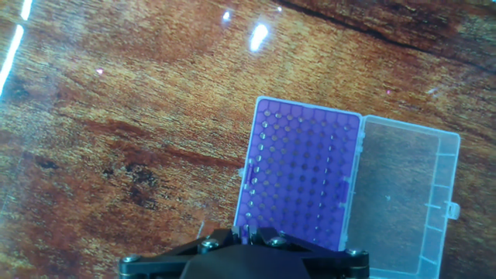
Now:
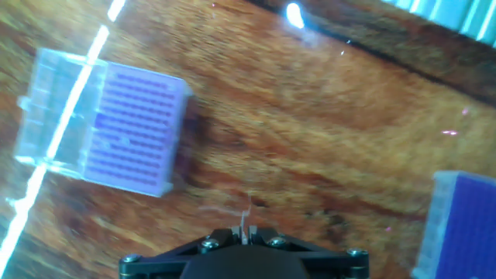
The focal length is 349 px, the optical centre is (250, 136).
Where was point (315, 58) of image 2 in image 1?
out of view
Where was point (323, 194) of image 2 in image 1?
[125, 146]
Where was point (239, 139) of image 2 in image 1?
[19, 86]
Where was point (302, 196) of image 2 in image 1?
[100, 151]
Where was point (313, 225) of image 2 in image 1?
[113, 186]
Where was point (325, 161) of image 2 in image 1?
[126, 105]
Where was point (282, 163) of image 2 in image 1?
[74, 112]
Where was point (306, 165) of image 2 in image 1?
[103, 111]
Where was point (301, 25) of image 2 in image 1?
out of view
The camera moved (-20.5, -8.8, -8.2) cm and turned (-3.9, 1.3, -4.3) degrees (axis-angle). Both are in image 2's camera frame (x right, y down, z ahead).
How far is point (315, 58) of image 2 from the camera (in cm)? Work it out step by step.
Match in image 1: out of view, so can't triangulate
Depth by eye ≈ 40.1 cm
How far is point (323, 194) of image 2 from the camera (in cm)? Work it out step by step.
Match in image 1: (125, 146)
Lens distortion: small
Corrected for the turn = (125, 146) rotated by (3.9, -1.3, 4.3) degrees = (116, 112)
Shift in x = 116 - 323 = -207 px
Pixels from centre = 116 - 250 = -134 px
Depth = (focal length · move right - pixels from centre · move ahead) / shift = (349 · (-20.5) - (-134) · (-8.2)) / (-207) = (-7154.5 - 1098.8) / (-207) = -8253.3 / (-207) = 39.9 cm
